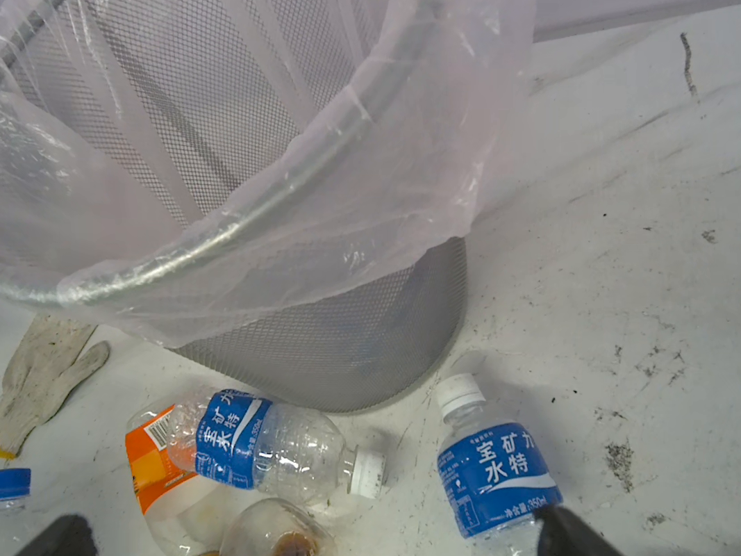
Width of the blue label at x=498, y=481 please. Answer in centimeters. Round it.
6 cm.
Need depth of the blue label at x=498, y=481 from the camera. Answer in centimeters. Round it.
27 cm.
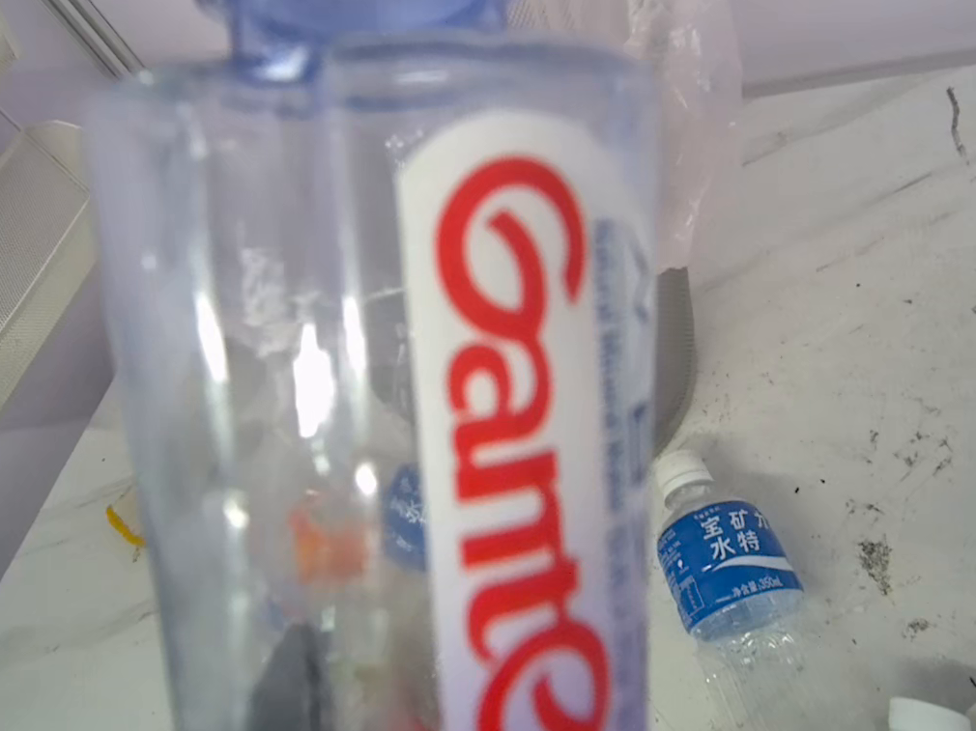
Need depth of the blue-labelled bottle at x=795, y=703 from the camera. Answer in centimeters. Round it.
35 cm.
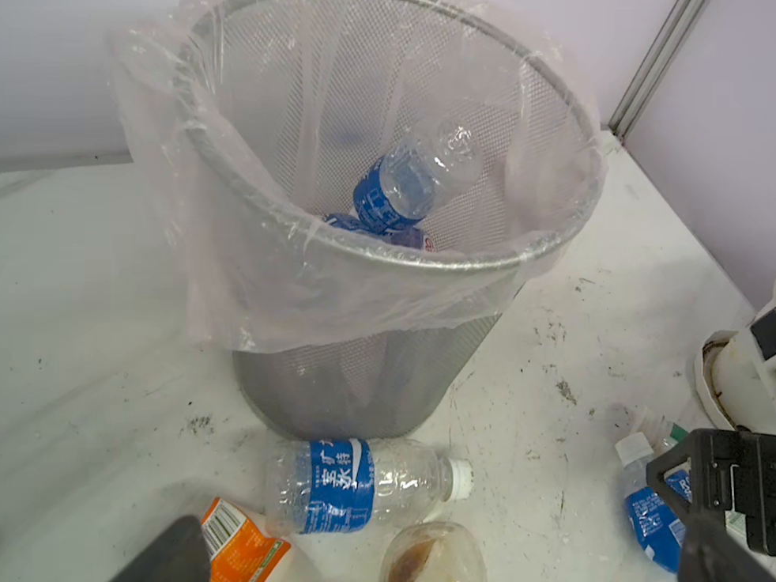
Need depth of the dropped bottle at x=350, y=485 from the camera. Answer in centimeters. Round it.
39 cm.
